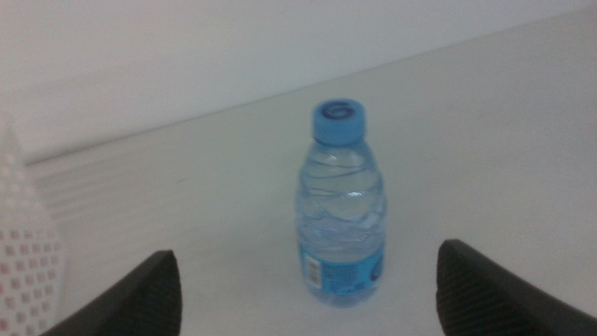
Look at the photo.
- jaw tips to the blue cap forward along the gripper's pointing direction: 14.8 centimeters
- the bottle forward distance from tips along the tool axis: 13.5 centimeters
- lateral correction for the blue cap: right
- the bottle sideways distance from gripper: right by 2.2 centimeters
